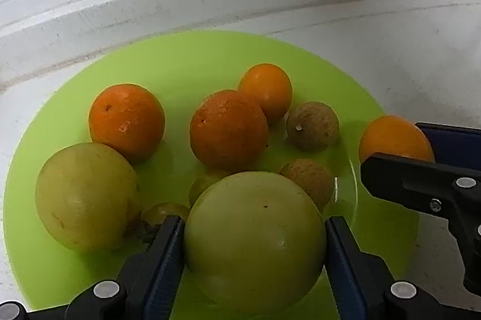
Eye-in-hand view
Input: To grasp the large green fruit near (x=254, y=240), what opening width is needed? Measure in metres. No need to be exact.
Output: 0.04 metres
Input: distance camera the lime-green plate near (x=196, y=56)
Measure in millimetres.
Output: 228 millimetres
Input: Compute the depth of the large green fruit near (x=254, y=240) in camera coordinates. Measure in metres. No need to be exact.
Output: 0.09 metres
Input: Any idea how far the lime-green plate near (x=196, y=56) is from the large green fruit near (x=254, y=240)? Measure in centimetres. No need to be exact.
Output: 16 centimetres
